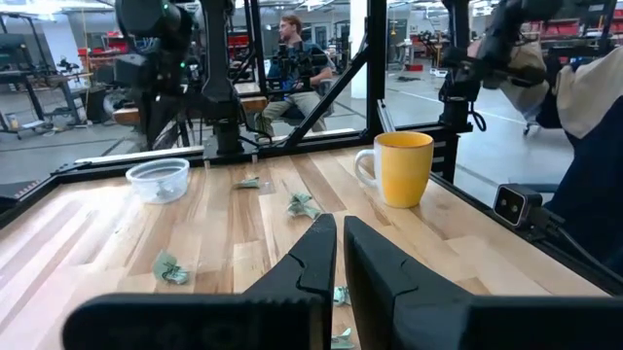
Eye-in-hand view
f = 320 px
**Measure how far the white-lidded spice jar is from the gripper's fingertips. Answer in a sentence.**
This image doesn't seem to have a white-lidded spice jar in it.

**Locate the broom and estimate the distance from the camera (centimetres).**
The camera can't see the broom from here.

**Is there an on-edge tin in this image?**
No

